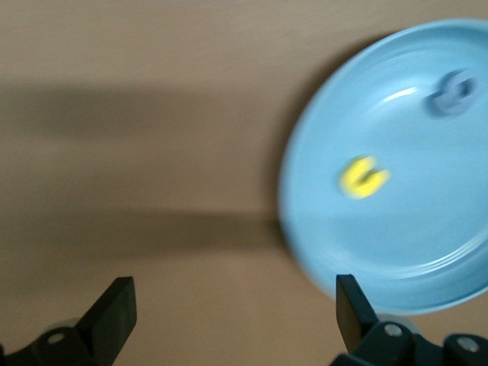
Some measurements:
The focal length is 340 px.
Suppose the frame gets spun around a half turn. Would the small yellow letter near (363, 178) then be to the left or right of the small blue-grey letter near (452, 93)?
right
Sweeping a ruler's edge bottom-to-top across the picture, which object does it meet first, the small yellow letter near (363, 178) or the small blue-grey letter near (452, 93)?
the small yellow letter
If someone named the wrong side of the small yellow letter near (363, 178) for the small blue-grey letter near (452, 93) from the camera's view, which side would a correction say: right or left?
right
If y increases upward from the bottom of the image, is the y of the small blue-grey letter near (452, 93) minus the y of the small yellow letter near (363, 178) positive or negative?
positive
